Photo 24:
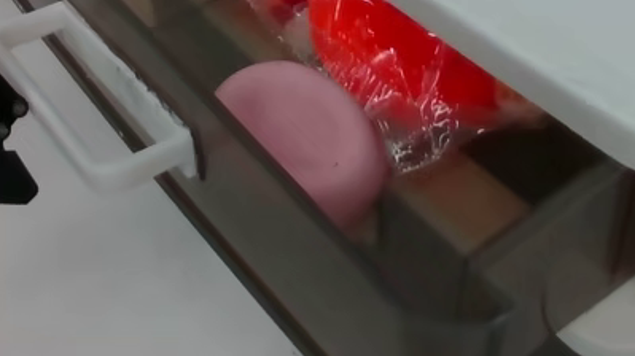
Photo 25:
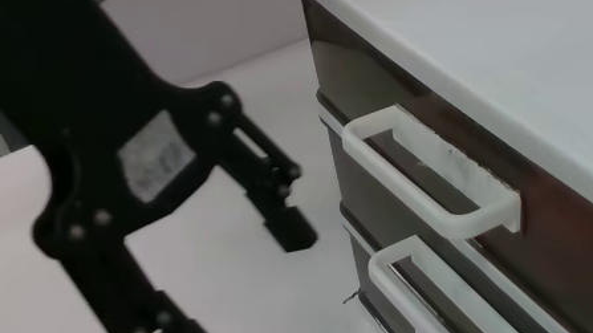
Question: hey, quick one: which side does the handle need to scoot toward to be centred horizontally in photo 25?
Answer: Left.

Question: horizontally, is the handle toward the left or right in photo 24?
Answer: Left.

